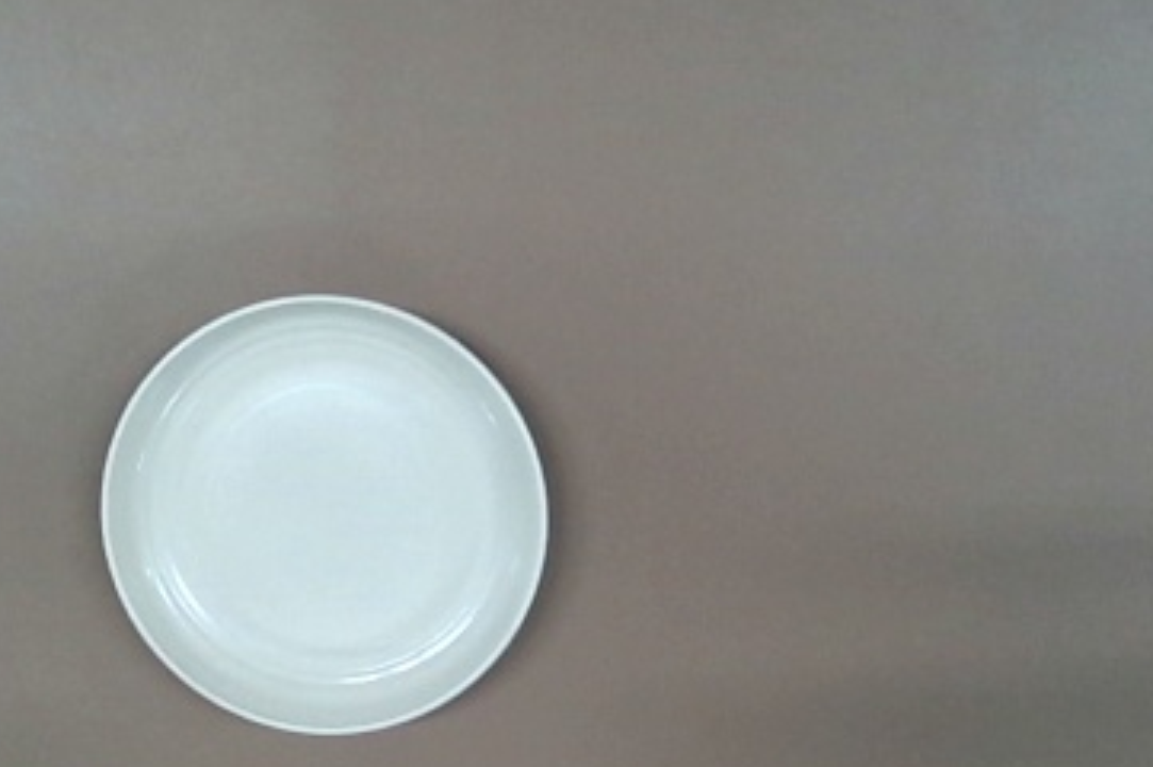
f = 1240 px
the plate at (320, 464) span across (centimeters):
19.9
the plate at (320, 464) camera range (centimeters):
56.1
